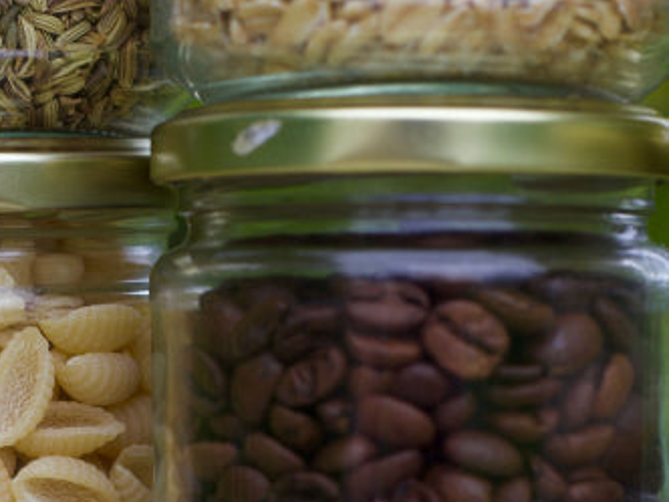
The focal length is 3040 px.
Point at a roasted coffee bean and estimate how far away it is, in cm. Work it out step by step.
Position in the image: (466, 339)
Endpoints: (430, 315), (500, 361)
Size in pixels = sqrt((500 - 430)^2 + (361 - 315)^2) = 84 px
Physical size: about 1.1 cm
Depth = focal length * physical size / size in pixels = 3040 * 1.1 / 84 = 39.8 cm
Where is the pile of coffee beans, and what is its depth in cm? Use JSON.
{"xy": [416, 490], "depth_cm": 39.7}
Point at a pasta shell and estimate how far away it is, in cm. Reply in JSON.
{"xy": [17, 390], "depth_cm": 44.4}
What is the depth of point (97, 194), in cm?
45.0
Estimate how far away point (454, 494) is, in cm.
39.6
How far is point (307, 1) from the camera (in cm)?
39.8
